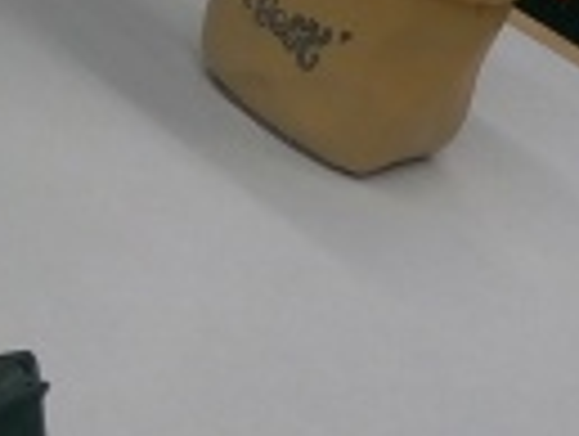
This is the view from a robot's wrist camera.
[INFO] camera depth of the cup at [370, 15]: 26.7 cm.
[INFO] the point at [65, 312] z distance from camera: 20.3 cm.
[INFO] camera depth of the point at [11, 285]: 20.6 cm.
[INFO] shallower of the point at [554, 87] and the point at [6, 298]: The point at [6, 298].
